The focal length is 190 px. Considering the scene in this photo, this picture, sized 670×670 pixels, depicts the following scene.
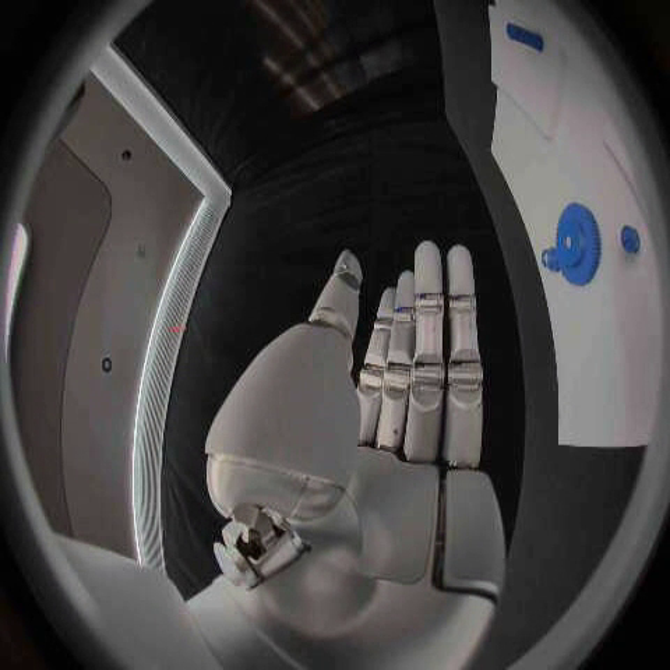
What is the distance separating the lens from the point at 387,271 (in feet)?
2.289

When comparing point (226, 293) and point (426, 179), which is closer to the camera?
point (426, 179)

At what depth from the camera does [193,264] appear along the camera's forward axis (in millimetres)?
1108

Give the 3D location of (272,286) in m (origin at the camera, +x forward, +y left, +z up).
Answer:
(0.878, 0.321, 0.194)

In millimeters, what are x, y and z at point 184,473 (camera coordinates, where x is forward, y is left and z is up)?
(795, 917, -656)

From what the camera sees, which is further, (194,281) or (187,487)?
(194,281)

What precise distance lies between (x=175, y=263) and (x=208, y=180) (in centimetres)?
55.7

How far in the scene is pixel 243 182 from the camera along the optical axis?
1.241 meters

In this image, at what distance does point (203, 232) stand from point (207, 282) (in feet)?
1.135

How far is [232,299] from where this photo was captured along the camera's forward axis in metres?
0.974

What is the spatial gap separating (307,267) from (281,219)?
37.9 cm

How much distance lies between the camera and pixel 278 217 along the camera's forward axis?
1003mm

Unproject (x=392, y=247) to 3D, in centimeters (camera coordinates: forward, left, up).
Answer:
(71.2, -21.7, 28.6)

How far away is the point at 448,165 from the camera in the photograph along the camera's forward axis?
70.2cm

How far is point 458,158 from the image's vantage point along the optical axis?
2.271 ft

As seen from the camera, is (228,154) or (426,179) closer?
(426,179)

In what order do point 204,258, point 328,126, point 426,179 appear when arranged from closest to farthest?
1. point 426,179
2. point 328,126
3. point 204,258

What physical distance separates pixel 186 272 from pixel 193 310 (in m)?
0.226

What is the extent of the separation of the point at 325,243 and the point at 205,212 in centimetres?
109.1

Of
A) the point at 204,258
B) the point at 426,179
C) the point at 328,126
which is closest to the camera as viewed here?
the point at 426,179

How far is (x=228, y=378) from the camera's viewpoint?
0.848 metres

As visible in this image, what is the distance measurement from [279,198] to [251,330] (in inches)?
27.55

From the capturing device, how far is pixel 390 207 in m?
0.758
